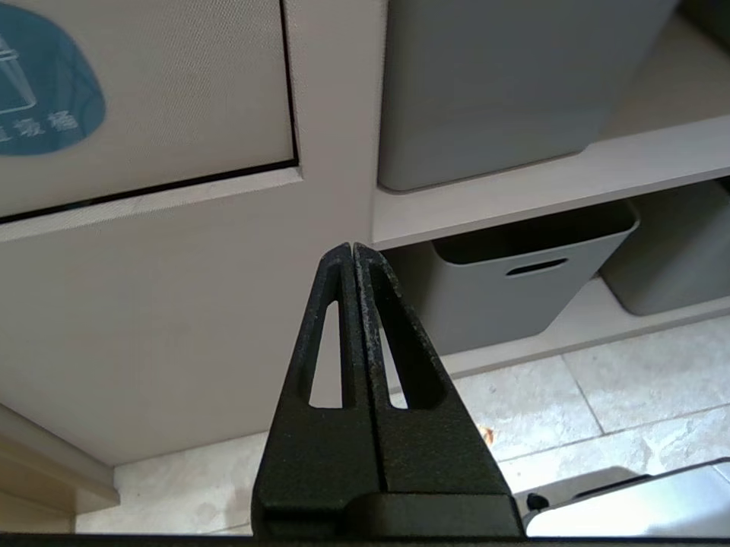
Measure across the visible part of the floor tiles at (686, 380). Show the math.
Actual span: about 14.1 cm
Opposite edges: (674, 329), (694, 412)
Span in pixels = sqrt((694 - 674)^2 + (412 - 329)^2) = 85 px
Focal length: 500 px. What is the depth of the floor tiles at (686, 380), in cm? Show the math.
Distance from the camera = focal length * actual span / span in pixels = 500 * 14.1 / 85 = 82.9 cm
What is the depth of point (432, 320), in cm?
68.8
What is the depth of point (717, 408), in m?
0.767
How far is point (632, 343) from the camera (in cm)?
83.3
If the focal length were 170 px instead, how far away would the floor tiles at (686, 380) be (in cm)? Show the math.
Distance from the camera = focal length * actual span / span in pixels = 170 * 14.1 / 85 = 28.2 cm
